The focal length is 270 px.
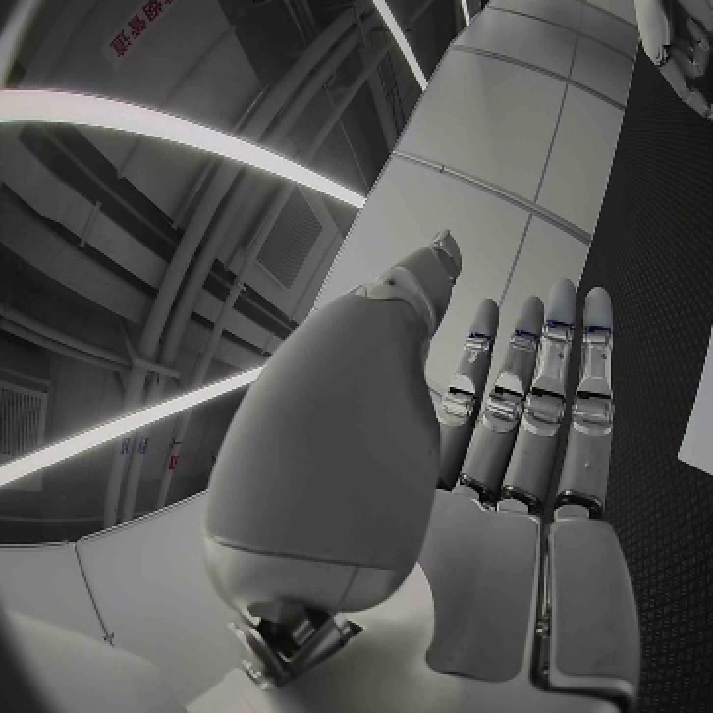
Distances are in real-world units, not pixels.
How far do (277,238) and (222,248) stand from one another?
0.64 meters

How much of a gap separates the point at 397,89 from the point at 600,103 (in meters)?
2.71

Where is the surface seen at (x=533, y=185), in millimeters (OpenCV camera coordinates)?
(820, -653, 976)

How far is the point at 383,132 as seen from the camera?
3048 millimetres

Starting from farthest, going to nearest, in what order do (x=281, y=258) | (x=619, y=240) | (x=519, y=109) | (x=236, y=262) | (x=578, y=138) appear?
(x=281, y=258) > (x=236, y=262) > (x=519, y=109) > (x=578, y=138) > (x=619, y=240)

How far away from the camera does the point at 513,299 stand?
995 millimetres

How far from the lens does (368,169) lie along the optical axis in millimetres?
3258

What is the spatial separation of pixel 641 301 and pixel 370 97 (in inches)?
134.20

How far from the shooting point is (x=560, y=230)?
2.981ft

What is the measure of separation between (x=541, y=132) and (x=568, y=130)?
0.16 meters

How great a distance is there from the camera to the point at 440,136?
1.22m

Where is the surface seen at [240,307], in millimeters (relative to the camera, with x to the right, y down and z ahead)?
(-1254, -405, 2751)

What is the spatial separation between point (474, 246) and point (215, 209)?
180.6cm

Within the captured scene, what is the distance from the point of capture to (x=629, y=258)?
0.868ft

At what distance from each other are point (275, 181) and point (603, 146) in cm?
259.0

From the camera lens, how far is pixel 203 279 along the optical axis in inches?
78.91

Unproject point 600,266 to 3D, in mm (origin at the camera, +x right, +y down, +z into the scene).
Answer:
(478, -141, 373)

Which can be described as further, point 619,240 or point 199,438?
point 199,438

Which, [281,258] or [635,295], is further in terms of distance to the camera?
[281,258]

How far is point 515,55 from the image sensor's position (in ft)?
3.36

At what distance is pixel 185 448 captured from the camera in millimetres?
2728

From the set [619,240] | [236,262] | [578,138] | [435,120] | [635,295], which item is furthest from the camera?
[236,262]
